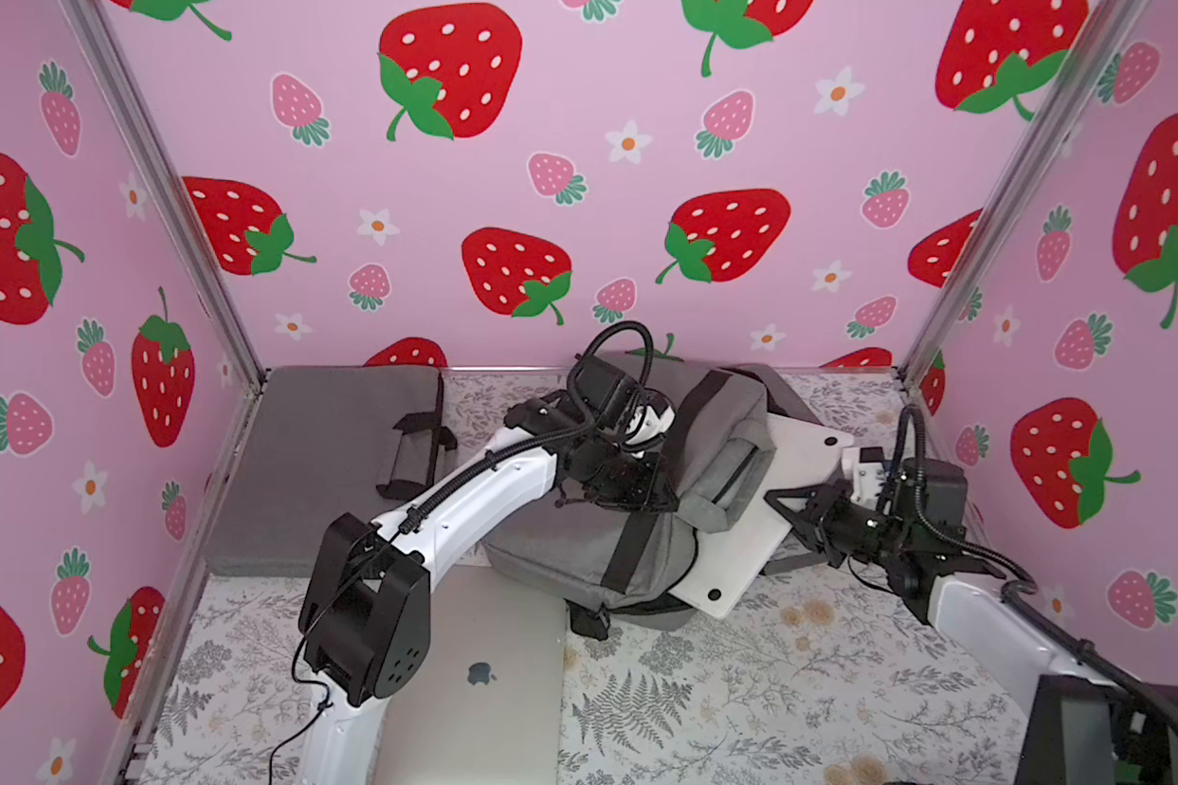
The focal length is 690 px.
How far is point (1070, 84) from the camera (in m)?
0.865
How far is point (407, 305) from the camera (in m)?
1.174
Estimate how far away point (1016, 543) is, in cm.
98.2
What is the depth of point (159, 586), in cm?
100.2
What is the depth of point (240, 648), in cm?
91.9
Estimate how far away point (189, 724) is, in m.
0.860
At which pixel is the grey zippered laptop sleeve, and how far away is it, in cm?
(311, 439), 108.8 cm
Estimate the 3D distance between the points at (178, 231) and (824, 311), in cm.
102.7
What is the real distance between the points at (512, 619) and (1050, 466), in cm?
75.1
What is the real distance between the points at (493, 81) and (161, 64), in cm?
41.1
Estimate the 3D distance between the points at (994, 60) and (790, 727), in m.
0.878
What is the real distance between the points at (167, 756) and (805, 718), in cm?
78.1
